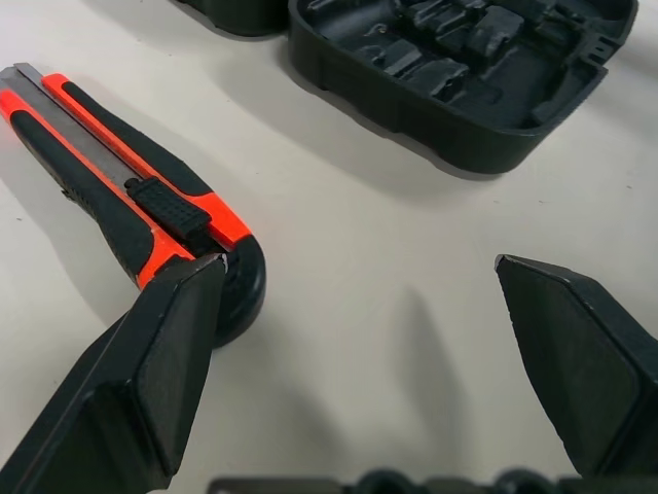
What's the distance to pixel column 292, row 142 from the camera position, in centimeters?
The distance from the camera to pixel column 292, row 142 is 16.2 cm.

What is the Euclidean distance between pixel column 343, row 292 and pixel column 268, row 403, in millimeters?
In the real scene, pixel column 343, row 292 and pixel column 268, row 403 are separated by 41 mm, point to point.

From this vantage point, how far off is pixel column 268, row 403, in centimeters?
Pixel column 268, row 403 appears at a camera distance of 10.8 cm.

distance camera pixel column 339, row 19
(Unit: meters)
Pixel column 339, row 19 sits 0.195 m from the camera.

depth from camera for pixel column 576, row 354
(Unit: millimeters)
Looking through the camera, pixel column 576, row 354 is about 72 mm away.

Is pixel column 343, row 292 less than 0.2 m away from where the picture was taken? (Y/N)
Y

